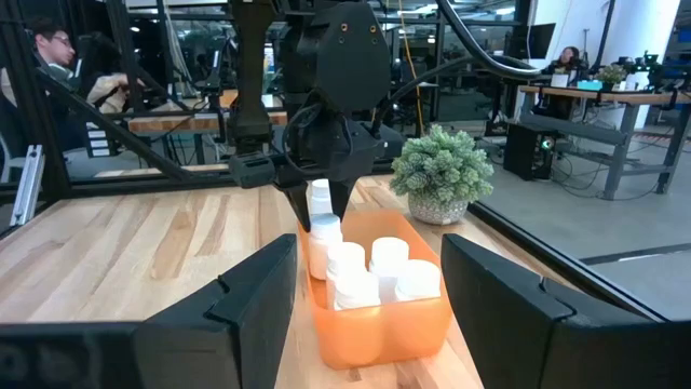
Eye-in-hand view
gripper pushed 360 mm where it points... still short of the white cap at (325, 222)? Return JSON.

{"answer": false}

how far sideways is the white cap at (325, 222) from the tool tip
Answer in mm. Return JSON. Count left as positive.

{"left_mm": 31}

